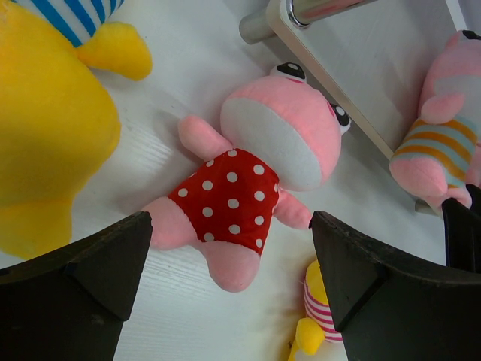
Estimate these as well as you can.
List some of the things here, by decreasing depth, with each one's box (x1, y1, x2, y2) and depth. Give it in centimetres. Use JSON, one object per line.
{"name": "yellow plush toy", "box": [288, 260, 342, 361], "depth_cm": 33.6}
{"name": "pink frog plush toy", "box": [390, 31, 481, 208], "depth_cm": 28.3}
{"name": "pink frog plush toy", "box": [144, 63, 350, 292], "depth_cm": 20.8}
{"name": "yellow plush toy", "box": [0, 0, 152, 259], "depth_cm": 13.9}

